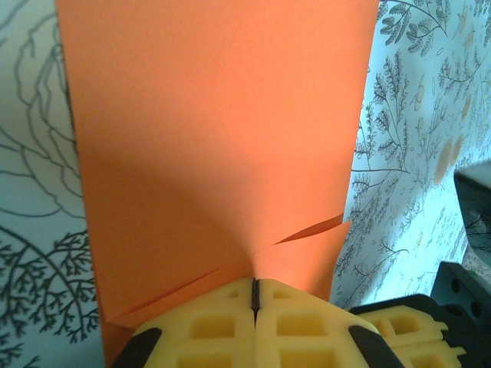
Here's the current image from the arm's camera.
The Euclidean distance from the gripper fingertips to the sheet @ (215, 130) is 5.4 centimetres.
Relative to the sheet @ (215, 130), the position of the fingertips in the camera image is lower.
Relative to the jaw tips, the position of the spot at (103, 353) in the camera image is lower.
